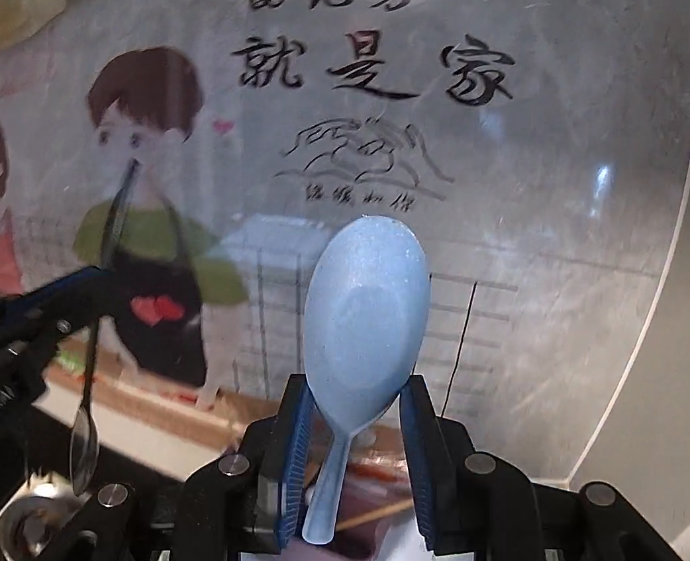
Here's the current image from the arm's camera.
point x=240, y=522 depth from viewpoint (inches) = 2.6
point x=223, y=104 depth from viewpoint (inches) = 13.2
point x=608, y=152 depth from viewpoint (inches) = 10.6
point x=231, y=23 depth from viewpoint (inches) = 11.8
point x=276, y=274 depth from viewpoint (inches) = 15.5
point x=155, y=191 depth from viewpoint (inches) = 15.4
